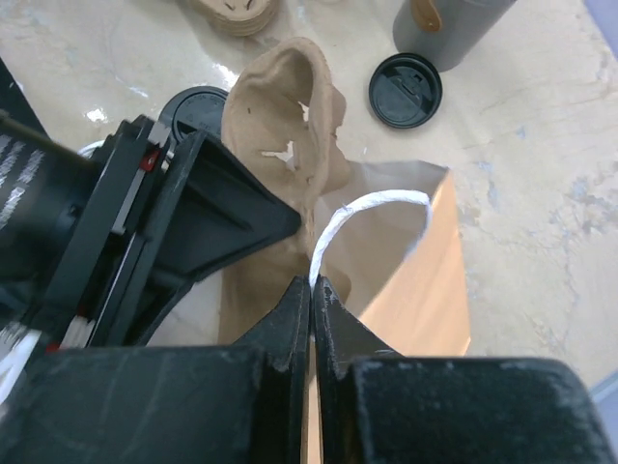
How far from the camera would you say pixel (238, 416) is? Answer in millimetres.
Maybe 32 millimetres.
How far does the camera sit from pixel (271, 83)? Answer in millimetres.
Roughly 225 millimetres.
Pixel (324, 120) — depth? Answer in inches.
Somewhere near 7.6 inches.
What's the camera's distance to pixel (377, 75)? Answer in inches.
Its depth is about 18.7 inches.
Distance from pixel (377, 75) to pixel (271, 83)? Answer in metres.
That's roughly 0.293 metres.
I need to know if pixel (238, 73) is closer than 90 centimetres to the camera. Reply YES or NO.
YES
